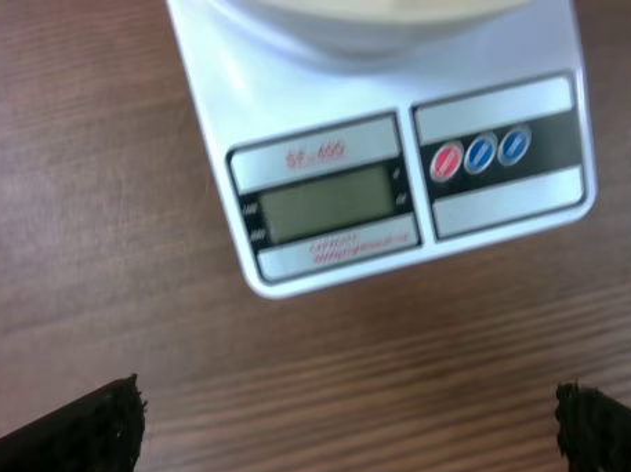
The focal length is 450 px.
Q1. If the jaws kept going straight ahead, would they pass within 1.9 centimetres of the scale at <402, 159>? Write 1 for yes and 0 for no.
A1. 0

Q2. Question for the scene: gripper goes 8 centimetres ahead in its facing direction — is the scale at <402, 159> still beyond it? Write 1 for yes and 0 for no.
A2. 1

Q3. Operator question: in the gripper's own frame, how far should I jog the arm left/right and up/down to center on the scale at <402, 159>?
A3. 1.7 centimetres to the right / 2.6 centimetres up

